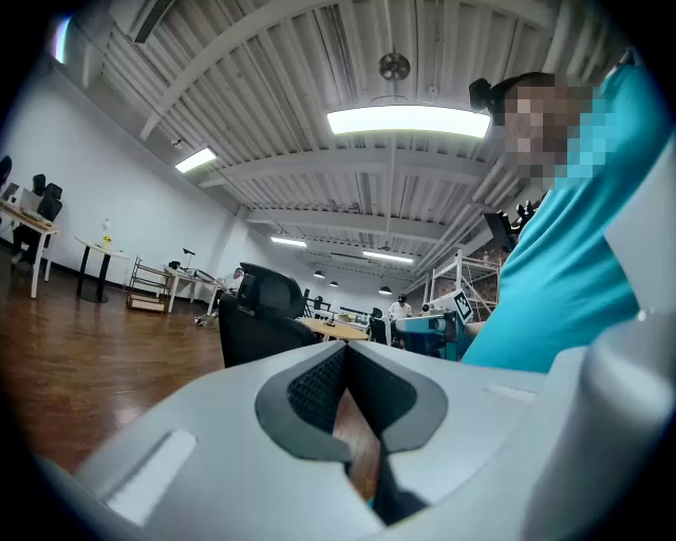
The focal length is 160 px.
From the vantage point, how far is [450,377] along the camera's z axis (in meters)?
0.057
